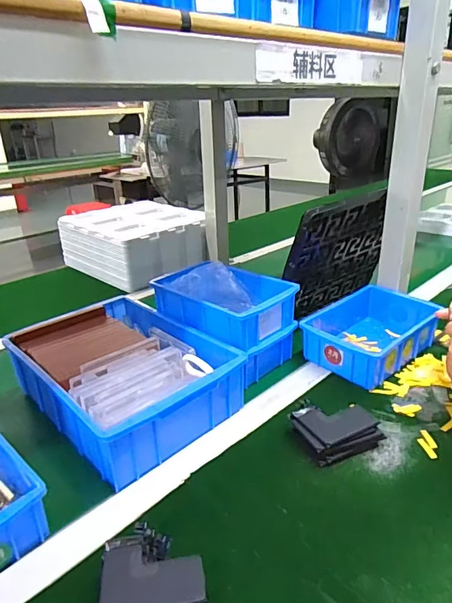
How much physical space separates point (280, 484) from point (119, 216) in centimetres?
84.3

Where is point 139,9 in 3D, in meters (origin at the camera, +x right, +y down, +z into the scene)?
(-0.066, -0.222, 0.325)

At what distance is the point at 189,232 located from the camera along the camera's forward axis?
1.003 meters

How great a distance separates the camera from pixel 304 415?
49.3 centimetres

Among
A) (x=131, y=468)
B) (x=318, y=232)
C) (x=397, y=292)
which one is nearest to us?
(x=131, y=468)

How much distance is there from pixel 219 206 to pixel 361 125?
1178 mm

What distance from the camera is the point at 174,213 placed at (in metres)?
1.120

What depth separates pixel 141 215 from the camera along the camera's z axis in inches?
43.61

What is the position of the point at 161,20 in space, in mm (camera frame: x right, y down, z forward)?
(-52, -224, 341)

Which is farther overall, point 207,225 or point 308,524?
point 207,225

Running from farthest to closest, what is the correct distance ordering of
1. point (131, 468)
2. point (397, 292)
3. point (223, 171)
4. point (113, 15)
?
1. point (223, 171)
2. point (397, 292)
3. point (131, 468)
4. point (113, 15)

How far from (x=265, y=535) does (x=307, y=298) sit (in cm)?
41.8

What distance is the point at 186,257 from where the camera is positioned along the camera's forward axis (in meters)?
1.022

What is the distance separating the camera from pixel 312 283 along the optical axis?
71.1 centimetres

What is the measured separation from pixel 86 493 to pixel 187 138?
4.084 feet

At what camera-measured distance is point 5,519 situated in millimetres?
349

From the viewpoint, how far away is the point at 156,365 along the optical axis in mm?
522

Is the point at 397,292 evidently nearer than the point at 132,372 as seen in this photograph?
No

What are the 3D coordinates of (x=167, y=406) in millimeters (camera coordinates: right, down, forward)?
(-60, 108, 440)

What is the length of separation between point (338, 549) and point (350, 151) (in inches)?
71.10

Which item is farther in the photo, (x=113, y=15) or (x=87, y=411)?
(x=87, y=411)

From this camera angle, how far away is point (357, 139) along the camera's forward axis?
1867mm

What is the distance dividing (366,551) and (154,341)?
33.9 centimetres
